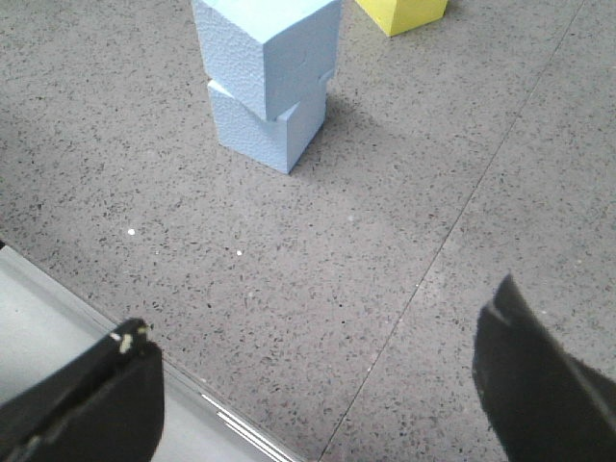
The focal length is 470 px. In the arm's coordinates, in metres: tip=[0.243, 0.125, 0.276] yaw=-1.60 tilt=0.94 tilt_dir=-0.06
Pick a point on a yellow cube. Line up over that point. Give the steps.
Yellow cube: at (397, 16)
Where the gripper would land: (307, 449)
Offset right in the image ≈ 0.081 m
Offset up in the image ≈ 0.331 m
Image right, in the arm's axes = (cos(yaw), sin(yaw)) = (cos(-1.60), sin(-1.60)) = (-0.029, -1.000)
Image up, in the arm's axes = (-sin(yaw), cos(yaw)) = (1.000, -0.029)
Move = offset right × image right + offset up × image up = 0.081 × (-0.029, -1.000) + 0.331 × (1.000, -0.029) = (0.329, -0.091) m
New position = tip + move = (0.243, 0.125) + (0.329, -0.091) = (0.572, 0.034) m
Distance to move = √(0.329² + (-0.091)²) = 0.341 m
Lined up to begin with (within 0.02 m)? 0.341 ≥ 0.02, so no
